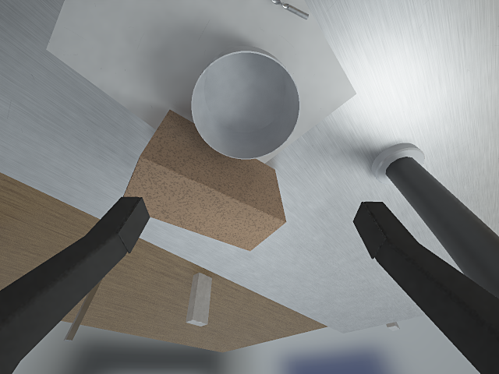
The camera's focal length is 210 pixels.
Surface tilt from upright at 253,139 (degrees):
6 degrees
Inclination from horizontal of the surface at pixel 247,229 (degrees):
0 degrees
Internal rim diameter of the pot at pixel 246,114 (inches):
5.4 inches
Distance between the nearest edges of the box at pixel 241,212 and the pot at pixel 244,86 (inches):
0.7 inches
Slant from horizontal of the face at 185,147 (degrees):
90 degrees
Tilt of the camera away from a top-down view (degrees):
42 degrees
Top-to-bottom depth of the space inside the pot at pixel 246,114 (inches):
2.9 inches
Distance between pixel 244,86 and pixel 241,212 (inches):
7.4 inches
